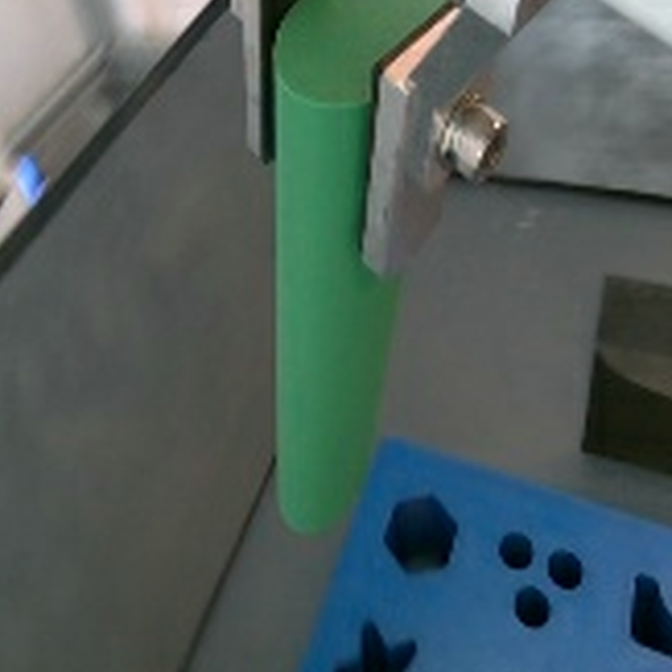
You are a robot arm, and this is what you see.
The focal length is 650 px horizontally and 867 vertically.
Q: How far away does the spot at pixel (x=47, y=253) sit from the point where this was shot? No need to be exact. Use a full sentence.
A: Along the camera's viewing axis, the spot at pixel (x=47, y=253) is 0.42 m out.
Q: How far is the spot at pixel (x=665, y=550) from where the picture was taken? No need to be exact. Use a full sentence.
A: In this image, the depth of the spot at pixel (x=665, y=550) is roughly 0.37 m.
Q: depth of the spot at pixel (x=109, y=509)
No need to be exact. Tell me briefly.
A: The spot at pixel (x=109, y=509) sits 0.40 m from the camera.
Q: Camera distance of the spot at pixel (x=212, y=158)? No need to be exact. Tell me briefly.
A: The depth of the spot at pixel (x=212, y=158) is 0.52 m.
Q: depth check: the spot at pixel (x=505, y=311) beyond the spot at pixel (x=208, y=628)? Yes or no?
A: yes
Q: How far is the spot at pixel (x=500, y=59) from me, looking through this camera? No need to be exact. Use a full sentence.
A: From where the picture was taken, the spot at pixel (x=500, y=59) is about 0.64 m away.
